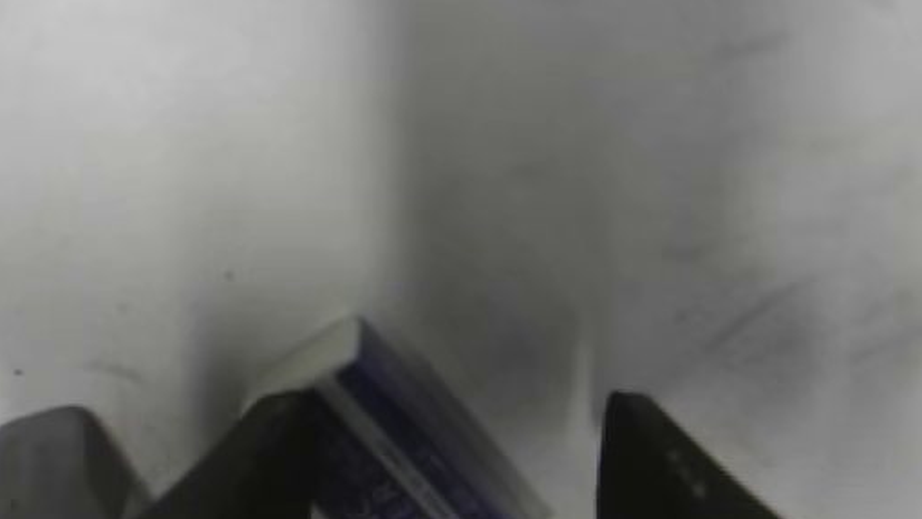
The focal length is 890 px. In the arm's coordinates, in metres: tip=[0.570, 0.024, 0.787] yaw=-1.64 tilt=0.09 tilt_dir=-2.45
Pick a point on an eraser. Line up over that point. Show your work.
Eraser: at (422, 498)
Spot straight below the gripper: (447, 455)
Gap right in the image ≈ -0.004 m
Gap up in the image ≈ -0.007 m
Image right, in the arm's axes = (cos(yaw), sin(yaw)) = (cos(-1.64), sin(-1.64)) = (-0.069, -0.998)
Image up, in the arm's axes = (-sin(yaw), cos(yaw)) = (0.998, -0.069)
Move = gap right · image right + gap up · image up = -0.004 · (-0.069, -0.998) + (-0.007) · (0.998, -0.069) = (-0.007, 0.004) m
Target = tip + move = (0.570, 0.024) + (-0.007, 0.004) = (0.563, 0.028) m
Length of the move = √((-0.007)² + 0.004²) = 0.008 m
Lined up before the move (within 0.02 m)? 0.008 < 0.02, so yes
